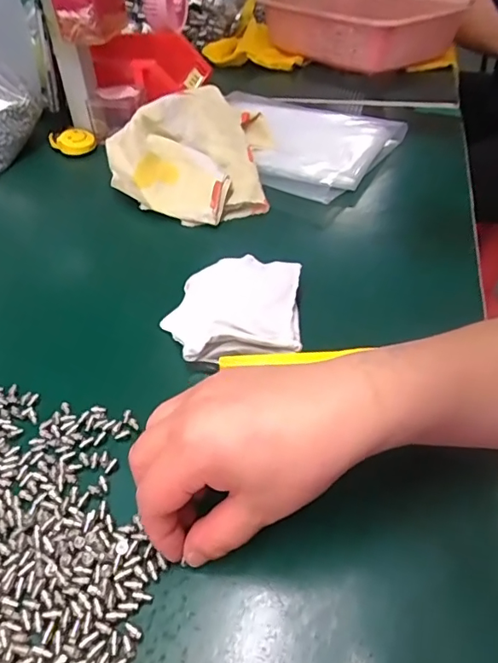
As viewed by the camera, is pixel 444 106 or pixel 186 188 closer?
pixel 186 188

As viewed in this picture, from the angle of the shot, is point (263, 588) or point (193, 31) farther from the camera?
point (193, 31)

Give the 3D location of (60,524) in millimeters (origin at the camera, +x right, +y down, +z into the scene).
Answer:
(-103, 105, 282)

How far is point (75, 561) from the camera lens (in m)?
0.271

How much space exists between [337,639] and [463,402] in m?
0.130

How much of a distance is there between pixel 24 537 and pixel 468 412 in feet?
0.807

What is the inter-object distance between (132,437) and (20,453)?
0.225 feet

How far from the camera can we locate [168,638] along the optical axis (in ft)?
0.821

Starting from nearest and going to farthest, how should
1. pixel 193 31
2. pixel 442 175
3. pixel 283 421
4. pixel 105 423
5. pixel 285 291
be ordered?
1. pixel 283 421
2. pixel 105 423
3. pixel 285 291
4. pixel 442 175
5. pixel 193 31

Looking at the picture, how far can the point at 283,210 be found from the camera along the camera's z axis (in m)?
0.515

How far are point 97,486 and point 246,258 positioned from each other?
20.5cm

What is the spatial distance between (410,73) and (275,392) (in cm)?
70.2

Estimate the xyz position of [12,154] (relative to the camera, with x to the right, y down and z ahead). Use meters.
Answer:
(-0.272, -0.203, 0.583)

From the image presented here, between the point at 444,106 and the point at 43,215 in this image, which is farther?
the point at 444,106

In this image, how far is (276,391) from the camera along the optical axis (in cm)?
24.4

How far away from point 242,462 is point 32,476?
0.149 m

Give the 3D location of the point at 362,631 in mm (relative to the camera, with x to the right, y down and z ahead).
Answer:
(53, 141, 250)

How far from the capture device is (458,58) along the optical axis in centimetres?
84.0

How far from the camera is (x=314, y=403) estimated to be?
0.794 ft

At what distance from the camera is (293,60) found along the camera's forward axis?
0.797 meters

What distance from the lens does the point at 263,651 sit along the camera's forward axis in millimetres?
246

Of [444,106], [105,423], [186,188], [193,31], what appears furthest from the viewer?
[193,31]

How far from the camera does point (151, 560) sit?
272 millimetres
